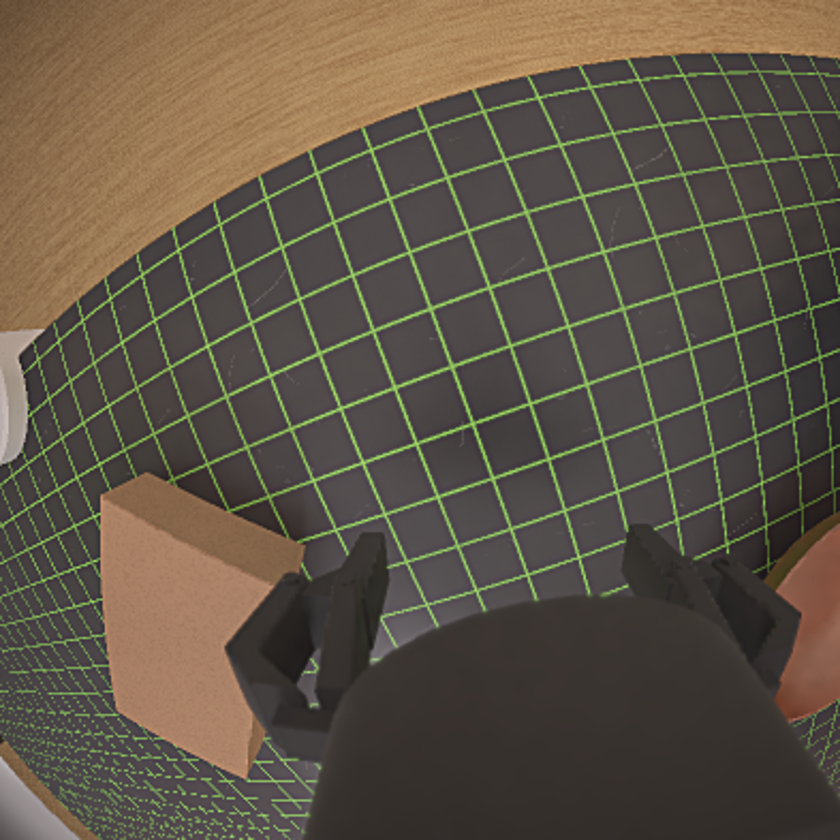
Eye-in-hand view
From the jaws, how far left or right is the box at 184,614? My estimate is 0.145 m left.
Is the spot at 353,360 leftward or rightward of the gripper? Left, judging by the image.
Camera view: the spot at 670,92 left or right of the gripper? For the spot at 670,92, it's right.
How much should the hand move up or down, in its own frame, to line up with the box? 0.053 m down in the wrist view.
